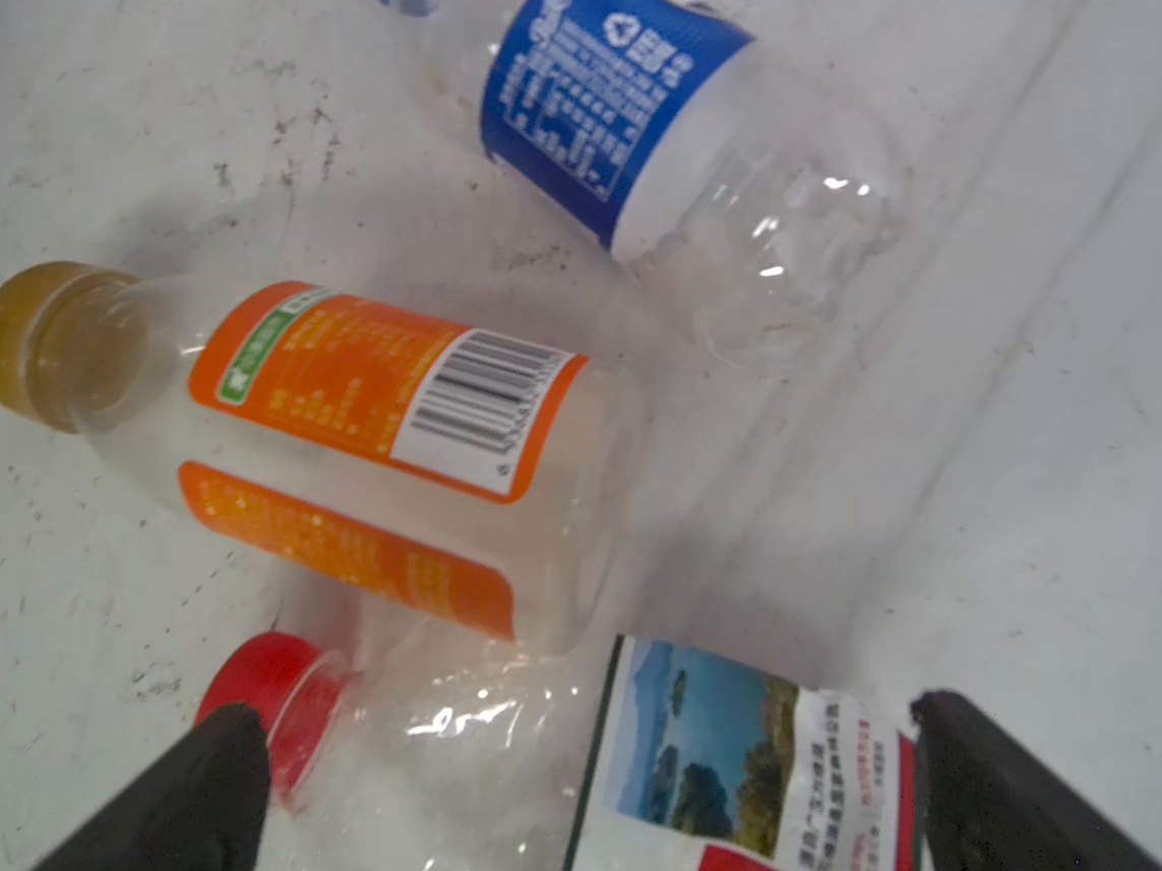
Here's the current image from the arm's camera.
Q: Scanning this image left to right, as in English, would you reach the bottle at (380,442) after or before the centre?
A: Before.
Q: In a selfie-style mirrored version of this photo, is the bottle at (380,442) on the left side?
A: No.
